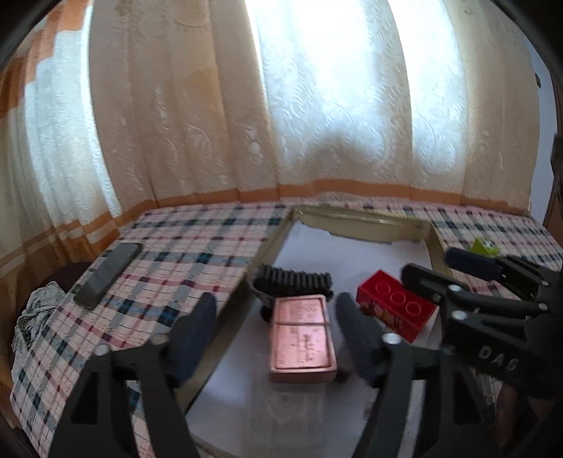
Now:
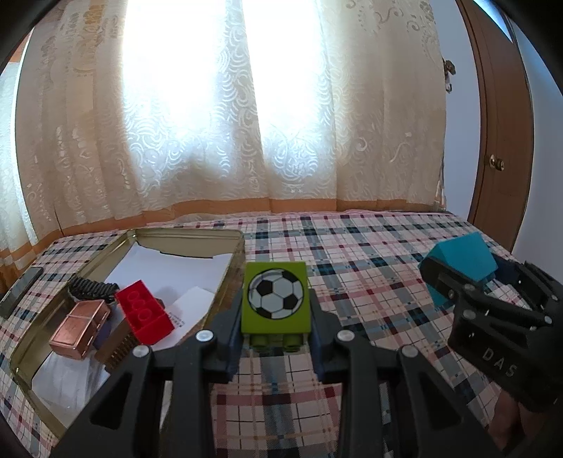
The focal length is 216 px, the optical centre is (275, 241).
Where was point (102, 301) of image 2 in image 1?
[322, 297]
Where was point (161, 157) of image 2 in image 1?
[308, 129]
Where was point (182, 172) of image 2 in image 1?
[327, 148]
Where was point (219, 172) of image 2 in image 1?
[371, 154]
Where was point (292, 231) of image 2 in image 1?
[438, 222]
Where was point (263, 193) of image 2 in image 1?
[406, 180]
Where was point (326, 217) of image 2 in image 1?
[456, 212]
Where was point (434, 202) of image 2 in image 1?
[524, 207]
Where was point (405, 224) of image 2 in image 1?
[510, 226]
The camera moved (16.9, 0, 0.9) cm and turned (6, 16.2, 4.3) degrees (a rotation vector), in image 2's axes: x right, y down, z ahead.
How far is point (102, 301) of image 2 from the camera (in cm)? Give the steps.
In image 1: (322, 297)
Lens distortion: too large to triangulate
Depth: about 15.7 cm
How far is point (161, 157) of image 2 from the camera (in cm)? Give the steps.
In image 1: (308, 129)
Lens distortion: too large to triangulate
Depth: about 36.3 cm
